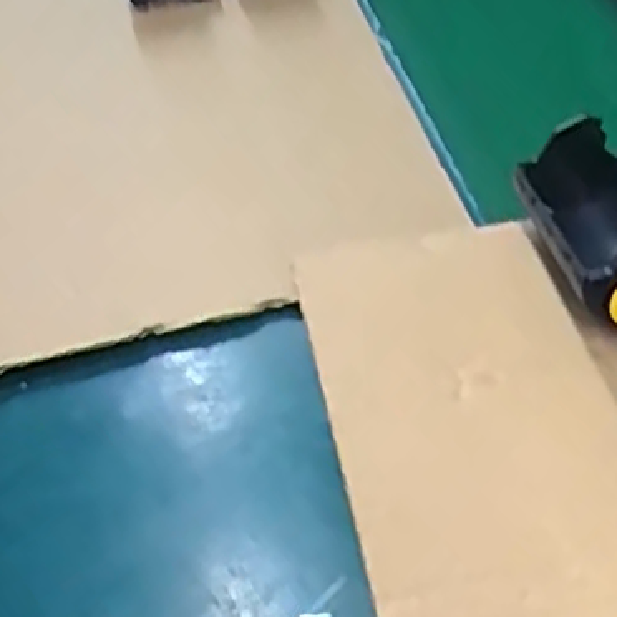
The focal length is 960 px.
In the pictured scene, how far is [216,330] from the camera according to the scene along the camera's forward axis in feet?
1.255

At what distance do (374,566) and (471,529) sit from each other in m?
0.030

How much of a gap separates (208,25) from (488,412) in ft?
0.886

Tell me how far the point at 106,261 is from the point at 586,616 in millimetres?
330

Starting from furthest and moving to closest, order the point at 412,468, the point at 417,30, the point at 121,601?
the point at 417,30 > the point at 121,601 > the point at 412,468

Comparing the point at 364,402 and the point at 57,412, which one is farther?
the point at 57,412

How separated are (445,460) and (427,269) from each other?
7.6cm

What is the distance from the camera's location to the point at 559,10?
0.516 meters

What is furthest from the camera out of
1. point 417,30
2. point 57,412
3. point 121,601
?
point 417,30

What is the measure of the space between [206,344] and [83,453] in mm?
65

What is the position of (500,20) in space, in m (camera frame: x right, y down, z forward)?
(0.101, -0.152, 0.506)

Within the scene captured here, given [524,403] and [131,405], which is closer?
[524,403]

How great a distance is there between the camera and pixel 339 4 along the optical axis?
488 millimetres

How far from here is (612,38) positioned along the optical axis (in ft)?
1.677

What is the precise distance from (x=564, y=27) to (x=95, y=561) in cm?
36.4

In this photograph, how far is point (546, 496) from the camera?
280 millimetres

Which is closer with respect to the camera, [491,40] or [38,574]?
[38,574]

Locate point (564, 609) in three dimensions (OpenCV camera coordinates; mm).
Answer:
(68, 80, 262)

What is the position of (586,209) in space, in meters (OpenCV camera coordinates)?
(0.099, -0.035, 0.346)

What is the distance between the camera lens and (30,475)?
0.347m

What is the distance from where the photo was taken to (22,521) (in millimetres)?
335

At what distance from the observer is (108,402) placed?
36.7 cm

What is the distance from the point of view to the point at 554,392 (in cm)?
30.3
